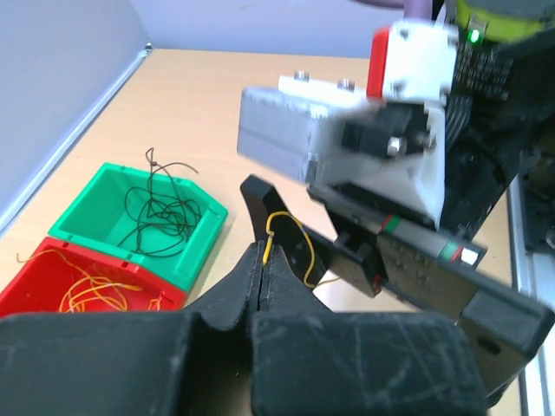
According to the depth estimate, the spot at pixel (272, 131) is 11 cm from the camera.
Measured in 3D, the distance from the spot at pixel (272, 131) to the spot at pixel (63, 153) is 64 cm.
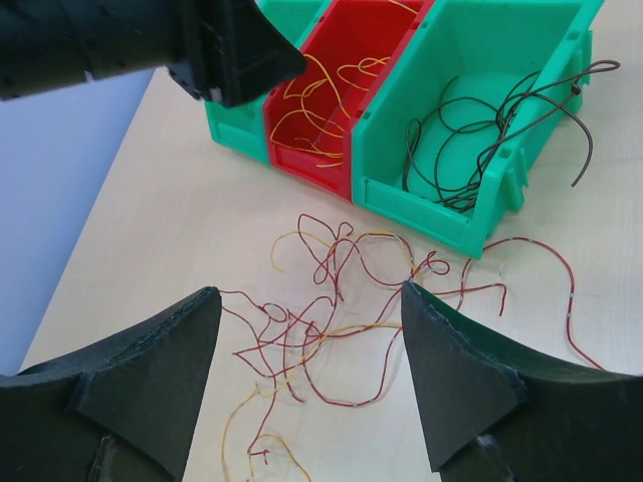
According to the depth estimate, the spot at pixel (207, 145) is 55 cm from the camera.
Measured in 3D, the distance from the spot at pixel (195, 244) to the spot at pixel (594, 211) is 41 cm.
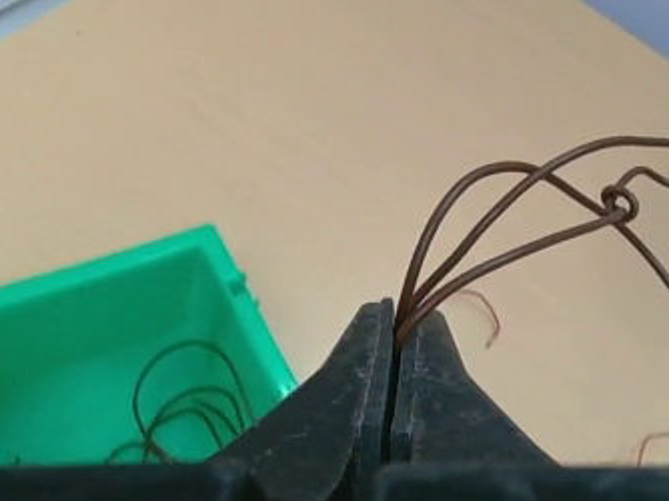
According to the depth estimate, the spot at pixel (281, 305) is 43 cm from the camera.
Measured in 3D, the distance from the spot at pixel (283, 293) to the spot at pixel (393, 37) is 23 cm.
